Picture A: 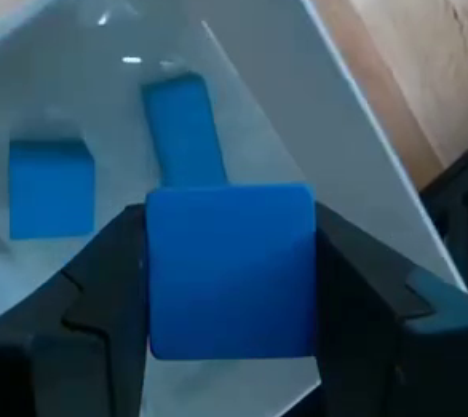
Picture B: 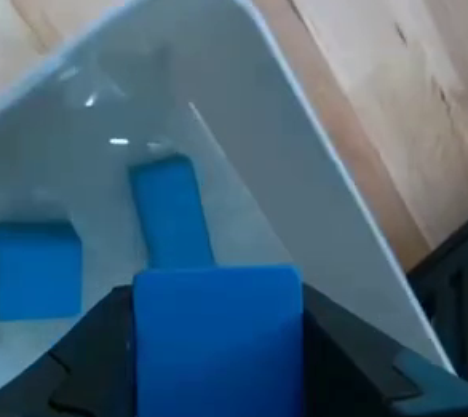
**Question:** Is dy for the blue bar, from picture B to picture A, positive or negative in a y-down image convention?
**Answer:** negative

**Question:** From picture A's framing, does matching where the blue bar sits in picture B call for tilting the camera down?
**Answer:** no

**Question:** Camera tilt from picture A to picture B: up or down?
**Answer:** up

